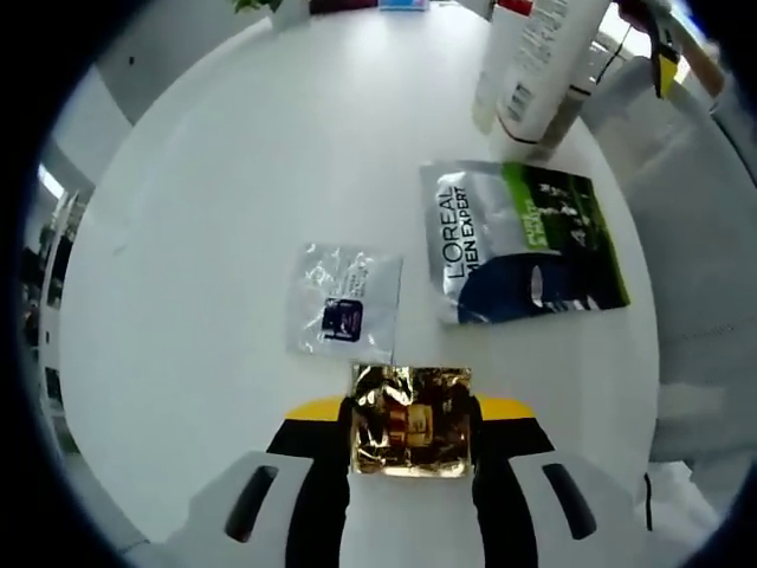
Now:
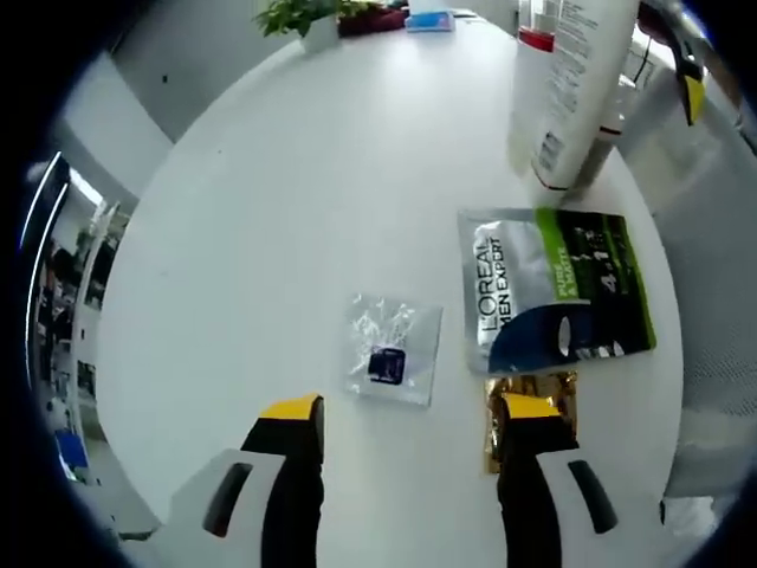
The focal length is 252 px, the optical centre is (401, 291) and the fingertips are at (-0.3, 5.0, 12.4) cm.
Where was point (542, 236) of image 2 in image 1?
[509, 188]
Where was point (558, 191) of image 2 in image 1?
[526, 144]
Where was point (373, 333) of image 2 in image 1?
[327, 284]
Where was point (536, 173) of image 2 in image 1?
[503, 126]
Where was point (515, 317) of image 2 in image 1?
[483, 264]
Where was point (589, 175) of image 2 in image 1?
[558, 133]
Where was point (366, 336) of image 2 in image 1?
[319, 288]
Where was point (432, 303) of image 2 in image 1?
[392, 252]
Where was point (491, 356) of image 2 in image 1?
[459, 306]
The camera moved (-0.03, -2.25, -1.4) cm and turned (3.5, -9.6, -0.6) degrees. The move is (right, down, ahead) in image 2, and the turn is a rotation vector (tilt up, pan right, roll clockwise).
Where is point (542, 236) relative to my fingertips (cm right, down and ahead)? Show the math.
Match in image 1: (509, 188)
Lens distortion: too large to triangulate
Depth ≈ 16.0 cm
Right of the camera ≈ 10.3 cm
Down from the camera ≈ -4.1 cm
Offset = (right, down, depth) − fingertips = (10.3, -4.1, 16.0) − (-0.3, 5.0, 12.4) = (10.6, -9.1, 3.6) cm
Between the fingers? no
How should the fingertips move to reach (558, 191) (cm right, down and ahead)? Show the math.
Match in image 1: (526, 144)
Lens distortion: too large to triangulate
Depth ≈ 14.1 cm
Right of the camera ≈ 11.0 cm
Down from the camera ≈ -7.1 cm
Offset = (right, down, depth) − fingertips = (11.0, -7.1, 14.1) − (-0.3, 5.0, 12.4) = (11.3, -12.1, 1.7) cm
Between the fingers? no
